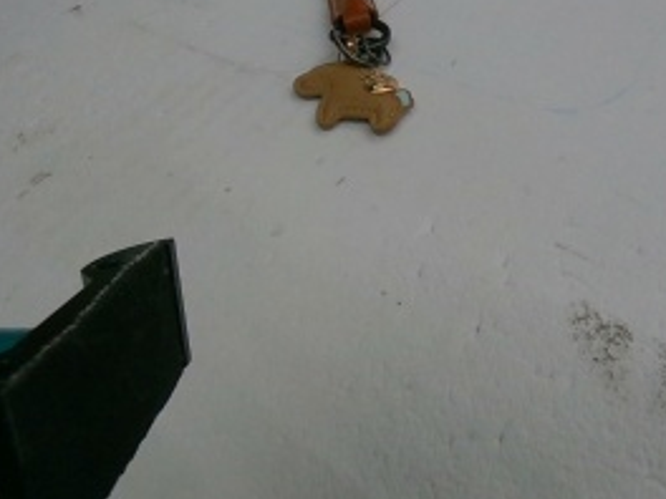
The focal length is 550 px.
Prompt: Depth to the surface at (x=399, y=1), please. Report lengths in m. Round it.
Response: 0.29

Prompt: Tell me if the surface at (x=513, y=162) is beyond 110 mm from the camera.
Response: Yep

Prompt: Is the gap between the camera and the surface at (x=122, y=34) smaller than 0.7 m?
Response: Yep

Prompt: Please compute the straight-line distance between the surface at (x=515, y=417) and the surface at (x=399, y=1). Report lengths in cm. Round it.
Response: 23

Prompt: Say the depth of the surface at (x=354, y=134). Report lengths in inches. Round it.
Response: 9

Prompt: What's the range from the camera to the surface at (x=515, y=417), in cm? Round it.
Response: 15

